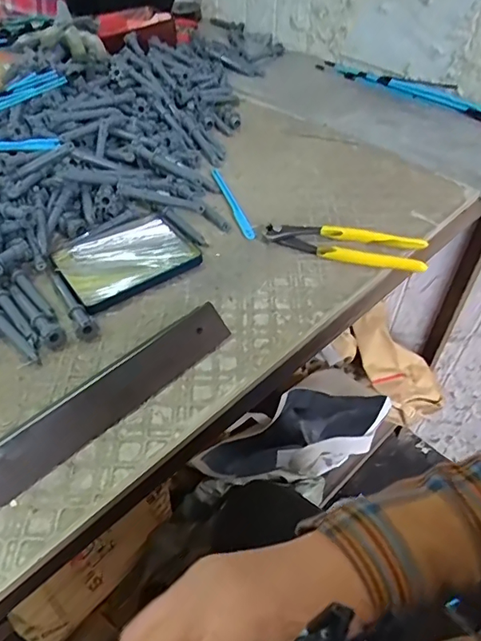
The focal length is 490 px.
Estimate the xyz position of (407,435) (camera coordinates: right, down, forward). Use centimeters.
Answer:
(41.4, 28.5, 121.3)

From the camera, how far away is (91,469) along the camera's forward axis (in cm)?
34.6

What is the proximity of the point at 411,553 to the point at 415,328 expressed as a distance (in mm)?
839

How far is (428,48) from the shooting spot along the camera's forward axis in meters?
0.713

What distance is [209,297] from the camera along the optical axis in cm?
46.3

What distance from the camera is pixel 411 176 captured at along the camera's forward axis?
0.603 m

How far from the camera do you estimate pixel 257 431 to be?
2.776ft

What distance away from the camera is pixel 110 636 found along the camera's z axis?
90.1 cm

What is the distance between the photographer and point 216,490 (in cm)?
99.6

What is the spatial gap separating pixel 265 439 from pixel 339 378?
0.893ft

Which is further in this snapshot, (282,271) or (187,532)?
(187,532)

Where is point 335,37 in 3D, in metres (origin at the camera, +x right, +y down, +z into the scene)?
(0.159, -0.472, 0.814)

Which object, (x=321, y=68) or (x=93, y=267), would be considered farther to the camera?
(x=321, y=68)

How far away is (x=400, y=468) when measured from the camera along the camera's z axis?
116.3cm

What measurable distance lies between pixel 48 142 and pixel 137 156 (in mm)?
102

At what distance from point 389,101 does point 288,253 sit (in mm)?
401

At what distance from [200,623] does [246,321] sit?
0.277 metres

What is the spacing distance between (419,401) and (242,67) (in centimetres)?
69.0

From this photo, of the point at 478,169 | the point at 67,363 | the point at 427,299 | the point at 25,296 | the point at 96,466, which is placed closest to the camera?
the point at 96,466

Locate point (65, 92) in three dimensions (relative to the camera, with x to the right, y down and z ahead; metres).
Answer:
(-0.230, -0.299, 0.639)

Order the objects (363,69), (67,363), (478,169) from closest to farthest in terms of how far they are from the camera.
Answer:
(67,363), (478,169), (363,69)

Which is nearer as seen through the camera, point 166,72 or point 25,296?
point 25,296

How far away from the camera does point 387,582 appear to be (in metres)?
0.228
